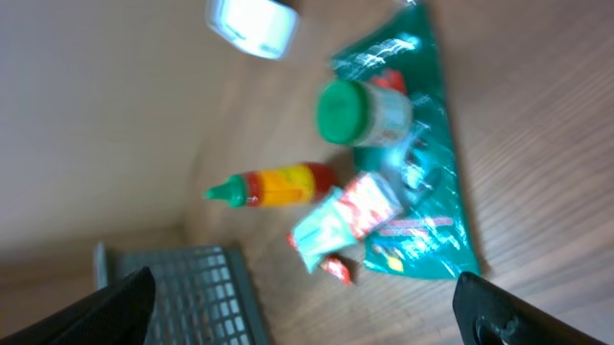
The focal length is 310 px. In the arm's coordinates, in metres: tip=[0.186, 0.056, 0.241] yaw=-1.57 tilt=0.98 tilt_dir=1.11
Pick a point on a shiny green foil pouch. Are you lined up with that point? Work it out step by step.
Shiny green foil pouch: pixel (446, 192)
Going straight down, the gripper lands at: (558, 206)
Gap right in the picture ≈ -0.086 m
Gap up in the picture ≈ 0.004 m
Picture right, in the arm's axes = (cos(yaw), sin(yaw)) = (cos(-1.57), sin(-1.57)) = (0.001, -1.000)
Picture up, in the arm's axes = (-sin(yaw), cos(yaw)) = (1.000, 0.001)
Move = gap right * picture right + gap up * picture up = -0.086 * (0.001, -1.000) + 0.004 * (1.000, 0.001) = (0.004, 0.086) m
Target = tip + move = (0.186, 0.056) + (0.004, 0.086) = (0.190, 0.142) m
Distance to move = sqrt(0.004^2 + 0.086^2) = 0.086 m
Lined up (within 0.02 m)? 0.086 >= 0.02, so no
